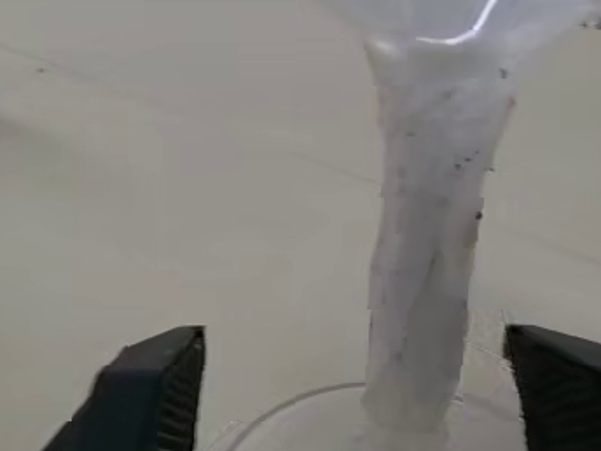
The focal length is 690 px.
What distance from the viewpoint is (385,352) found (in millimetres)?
92

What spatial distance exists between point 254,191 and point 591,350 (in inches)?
6.23

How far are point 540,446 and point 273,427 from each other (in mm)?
56

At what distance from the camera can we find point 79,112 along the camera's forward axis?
11.89 inches

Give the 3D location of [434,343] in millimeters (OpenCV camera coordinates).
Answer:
(18, 16, 91)

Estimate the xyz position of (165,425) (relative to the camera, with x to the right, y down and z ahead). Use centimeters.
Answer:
(-1.4, 2.1, 6.9)

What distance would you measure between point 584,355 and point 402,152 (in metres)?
0.033

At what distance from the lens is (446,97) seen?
0.076 m

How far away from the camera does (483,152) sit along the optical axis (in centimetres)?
8.1

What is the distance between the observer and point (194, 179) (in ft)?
0.793

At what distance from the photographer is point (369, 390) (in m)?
0.102

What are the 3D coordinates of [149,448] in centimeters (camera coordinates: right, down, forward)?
(-1.4, 2.1, 6.4)

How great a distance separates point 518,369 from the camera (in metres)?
0.097

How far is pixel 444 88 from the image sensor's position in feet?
0.249

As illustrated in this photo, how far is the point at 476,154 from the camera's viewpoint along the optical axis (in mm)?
81

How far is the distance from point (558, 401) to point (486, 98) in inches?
1.50
